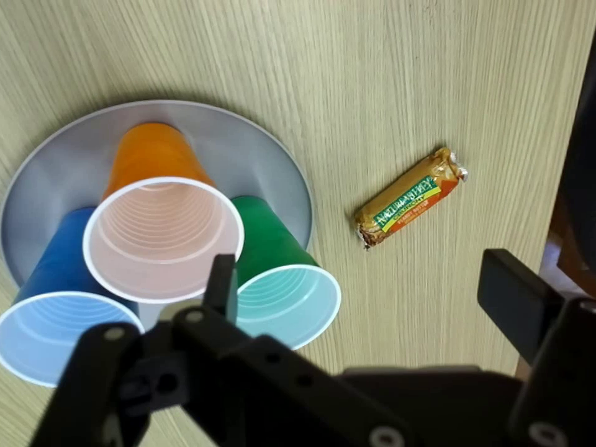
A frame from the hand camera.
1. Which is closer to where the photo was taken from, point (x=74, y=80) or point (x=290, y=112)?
point (x=74, y=80)
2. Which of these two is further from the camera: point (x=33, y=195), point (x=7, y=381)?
point (x=7, y=381)
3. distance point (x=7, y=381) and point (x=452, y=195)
50.3 cm
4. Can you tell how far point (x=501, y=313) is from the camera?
15.1 cm
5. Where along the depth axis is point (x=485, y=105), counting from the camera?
42.9 cm
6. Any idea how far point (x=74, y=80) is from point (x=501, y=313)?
30.3 cm
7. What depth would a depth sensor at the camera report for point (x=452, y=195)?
48.7 cm
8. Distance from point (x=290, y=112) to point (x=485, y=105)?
18.9 cm
